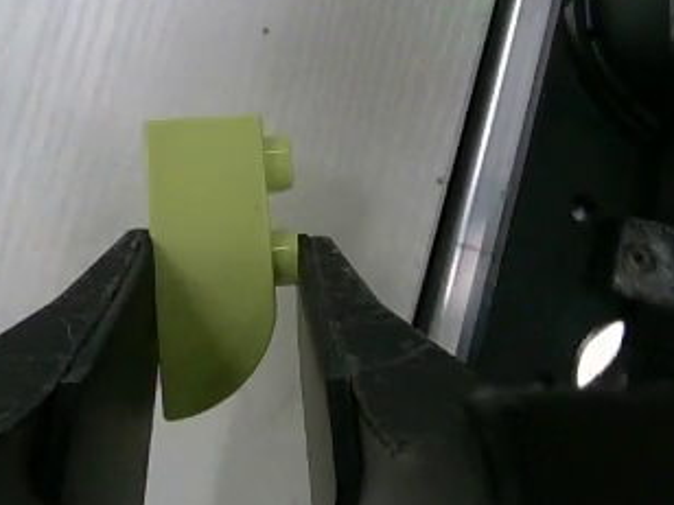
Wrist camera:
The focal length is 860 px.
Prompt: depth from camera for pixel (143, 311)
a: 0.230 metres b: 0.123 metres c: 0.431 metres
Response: b: 0.123 metres

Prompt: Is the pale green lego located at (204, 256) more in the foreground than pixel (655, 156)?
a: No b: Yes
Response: b: Yes

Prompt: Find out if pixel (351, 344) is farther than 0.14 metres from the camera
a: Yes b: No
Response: b: No

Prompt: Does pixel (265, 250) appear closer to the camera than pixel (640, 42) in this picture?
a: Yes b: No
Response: a: Yes

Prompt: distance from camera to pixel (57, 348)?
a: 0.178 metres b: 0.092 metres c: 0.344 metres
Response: b: 0.092 metres

